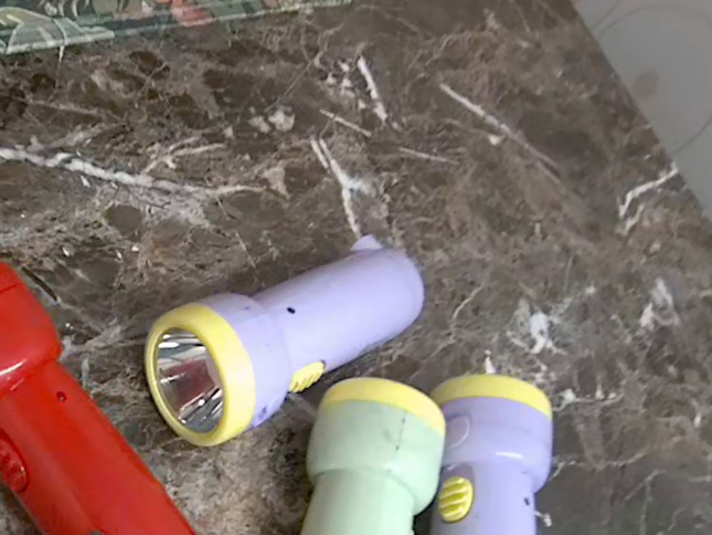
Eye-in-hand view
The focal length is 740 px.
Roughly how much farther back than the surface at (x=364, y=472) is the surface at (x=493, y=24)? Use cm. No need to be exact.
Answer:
Roughly 28 centimeters.
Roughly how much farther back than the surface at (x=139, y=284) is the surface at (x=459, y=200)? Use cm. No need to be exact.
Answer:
Roughly 15 centimeters.
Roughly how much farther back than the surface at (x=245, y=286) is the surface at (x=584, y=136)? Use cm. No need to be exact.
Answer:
Roughly 22 centimeters.
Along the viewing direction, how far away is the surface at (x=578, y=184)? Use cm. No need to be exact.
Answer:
Roughly 50 centimeters.
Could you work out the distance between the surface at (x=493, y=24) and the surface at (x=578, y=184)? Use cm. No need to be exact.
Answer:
Roughly 11 centimeters.
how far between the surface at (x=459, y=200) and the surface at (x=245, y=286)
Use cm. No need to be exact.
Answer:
Roughly 15 centimeters.
